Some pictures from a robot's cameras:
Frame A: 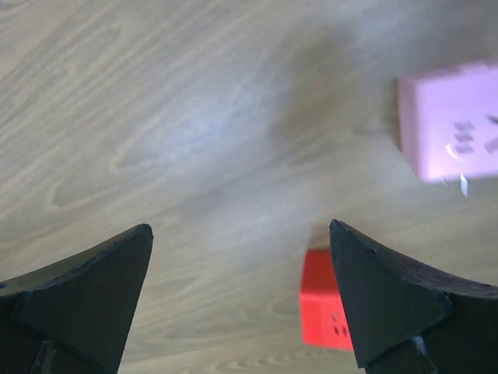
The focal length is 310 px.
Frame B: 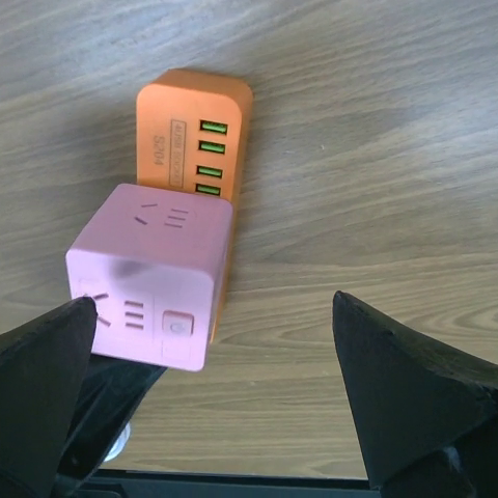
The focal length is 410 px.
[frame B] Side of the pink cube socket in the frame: left.
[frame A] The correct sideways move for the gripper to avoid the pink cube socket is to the left.
